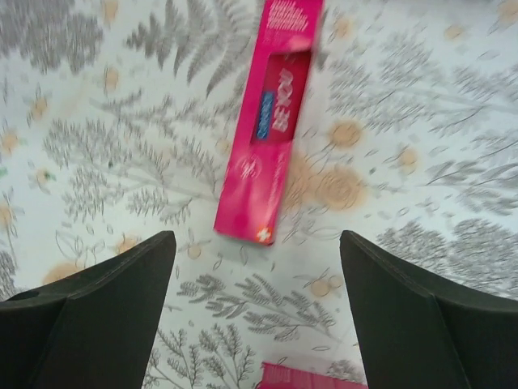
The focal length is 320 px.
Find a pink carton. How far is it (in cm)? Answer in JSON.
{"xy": [247, 215], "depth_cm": 18.7}
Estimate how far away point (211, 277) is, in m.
0.219
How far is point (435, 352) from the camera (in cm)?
6.9
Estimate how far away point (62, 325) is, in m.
0.066
